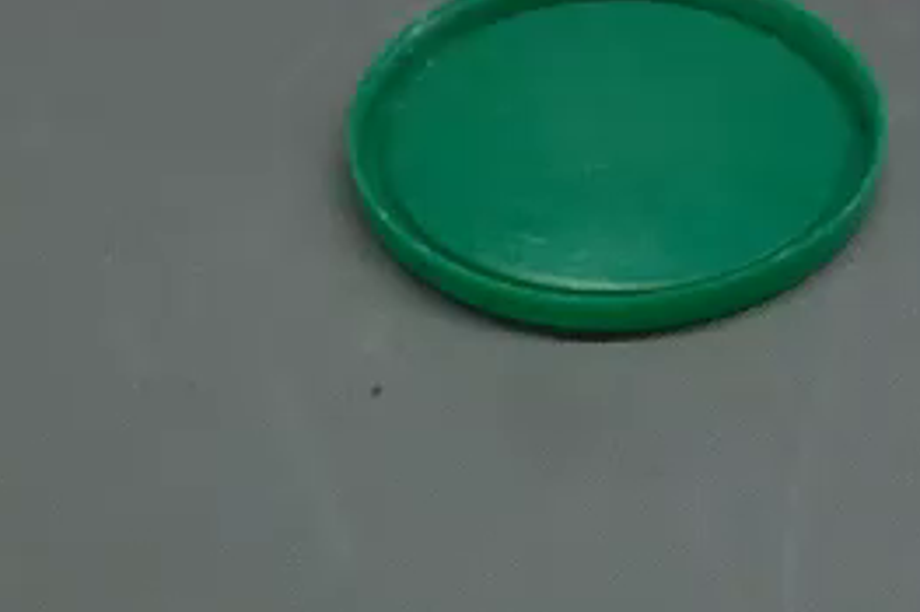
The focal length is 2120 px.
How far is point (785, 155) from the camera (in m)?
0.350
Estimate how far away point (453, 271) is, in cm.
33.1
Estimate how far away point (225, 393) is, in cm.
32.3
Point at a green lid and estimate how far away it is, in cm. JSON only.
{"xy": [592, 145], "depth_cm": 35.4}
